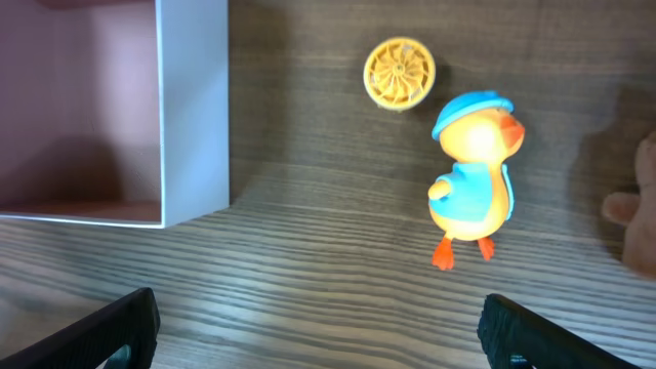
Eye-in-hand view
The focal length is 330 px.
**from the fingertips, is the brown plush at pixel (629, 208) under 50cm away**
yes

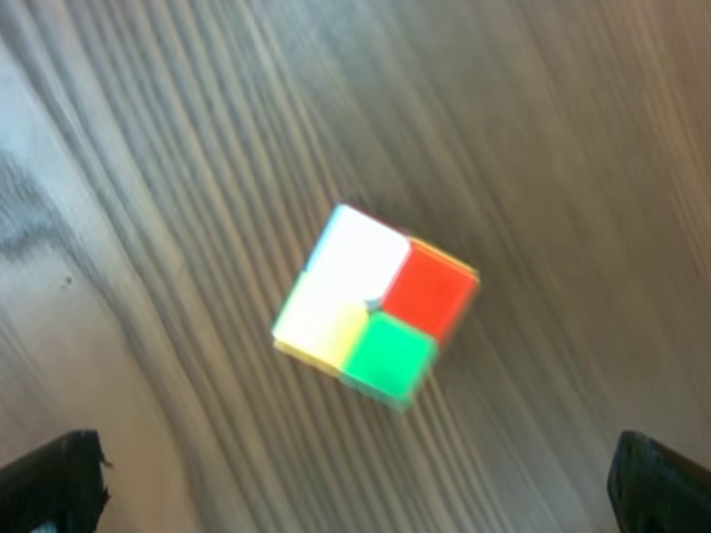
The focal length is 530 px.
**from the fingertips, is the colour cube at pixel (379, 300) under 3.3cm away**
no

